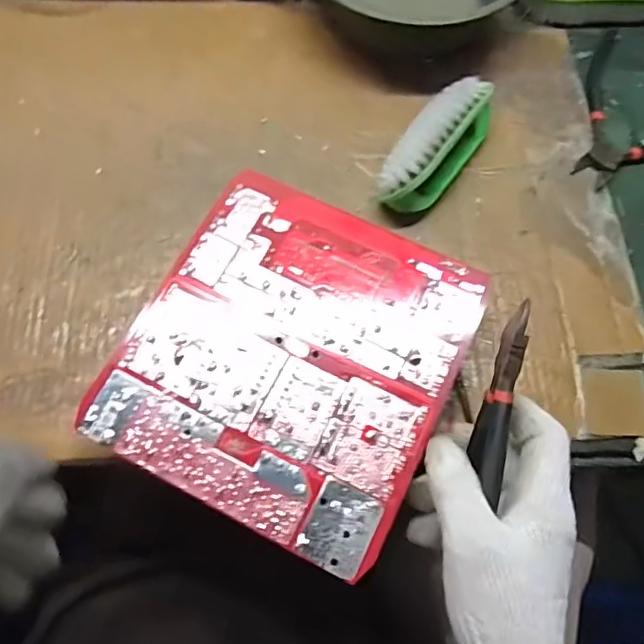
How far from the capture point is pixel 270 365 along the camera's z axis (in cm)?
32.5

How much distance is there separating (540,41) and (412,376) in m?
0.342

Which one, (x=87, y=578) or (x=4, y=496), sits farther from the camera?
(x=87, y=578)

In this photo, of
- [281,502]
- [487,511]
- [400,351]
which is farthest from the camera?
[400,351]

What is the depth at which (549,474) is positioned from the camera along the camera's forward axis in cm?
28.1

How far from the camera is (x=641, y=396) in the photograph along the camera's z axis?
14.48 inches

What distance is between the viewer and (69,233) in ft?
1.305

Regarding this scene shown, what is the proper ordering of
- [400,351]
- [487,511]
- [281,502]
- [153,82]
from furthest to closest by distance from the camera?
[153,82]
[400,351]
[281,502]
[487,511]

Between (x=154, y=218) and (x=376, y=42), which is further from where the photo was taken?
(x=376, y=42)

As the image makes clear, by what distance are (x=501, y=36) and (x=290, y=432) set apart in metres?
0.394

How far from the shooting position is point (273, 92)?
448mm

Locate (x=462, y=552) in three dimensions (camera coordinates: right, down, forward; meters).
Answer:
(0.067, 0.110, 0.261)

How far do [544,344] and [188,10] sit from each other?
16.03 inches

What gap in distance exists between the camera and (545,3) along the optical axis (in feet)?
1.554

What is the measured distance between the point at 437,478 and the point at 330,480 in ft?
0.193

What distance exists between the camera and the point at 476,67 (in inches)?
18.23

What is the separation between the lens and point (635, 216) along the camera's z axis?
41.4 cm

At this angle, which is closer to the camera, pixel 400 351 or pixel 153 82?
pixel 400 351

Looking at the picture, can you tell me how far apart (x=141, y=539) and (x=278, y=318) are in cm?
27.3

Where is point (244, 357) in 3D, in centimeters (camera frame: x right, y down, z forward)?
(-4.6, 2.1, 32.6)

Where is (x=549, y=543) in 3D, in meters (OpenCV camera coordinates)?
(0.109, 0.107, 0.263)

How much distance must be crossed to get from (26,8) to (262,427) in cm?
43.2

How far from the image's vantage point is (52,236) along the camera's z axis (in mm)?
397
